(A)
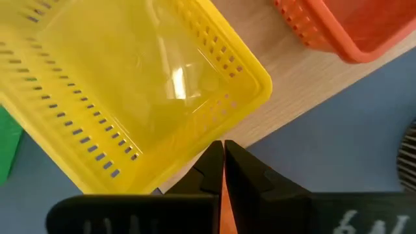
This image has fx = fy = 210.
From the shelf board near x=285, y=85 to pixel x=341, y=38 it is 66 mm.
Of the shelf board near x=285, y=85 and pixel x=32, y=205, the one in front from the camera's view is the shelf board near x=285, y=85.
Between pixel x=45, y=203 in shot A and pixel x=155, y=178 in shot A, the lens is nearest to pixel x=155, y=178 in shot A.
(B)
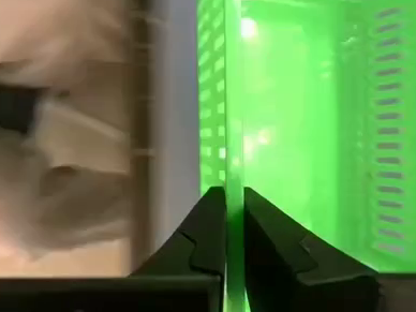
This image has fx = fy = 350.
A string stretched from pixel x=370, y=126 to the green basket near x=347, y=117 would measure 12 mm.
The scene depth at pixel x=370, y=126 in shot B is 181 mm.
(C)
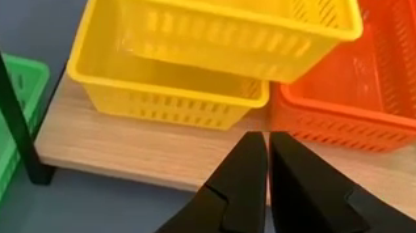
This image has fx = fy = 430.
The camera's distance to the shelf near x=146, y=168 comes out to 266 mm.
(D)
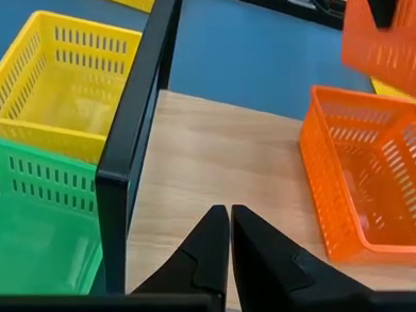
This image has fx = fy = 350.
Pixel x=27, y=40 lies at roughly 326 mm from the camera.
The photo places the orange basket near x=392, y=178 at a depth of 323 mm.
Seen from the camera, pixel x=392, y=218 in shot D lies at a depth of 297 mm.
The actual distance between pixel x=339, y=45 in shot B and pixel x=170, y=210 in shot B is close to 124 mm.
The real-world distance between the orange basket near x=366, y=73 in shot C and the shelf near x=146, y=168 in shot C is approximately 188 mm.
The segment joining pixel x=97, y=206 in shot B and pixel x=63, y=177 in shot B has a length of 25 mm.
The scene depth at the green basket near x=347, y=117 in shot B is 182 mm.
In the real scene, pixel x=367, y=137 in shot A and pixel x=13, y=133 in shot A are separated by 351 mm, point to point.
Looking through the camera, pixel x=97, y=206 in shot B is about 192 mm away.
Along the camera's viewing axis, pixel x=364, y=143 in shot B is 183 mm out.
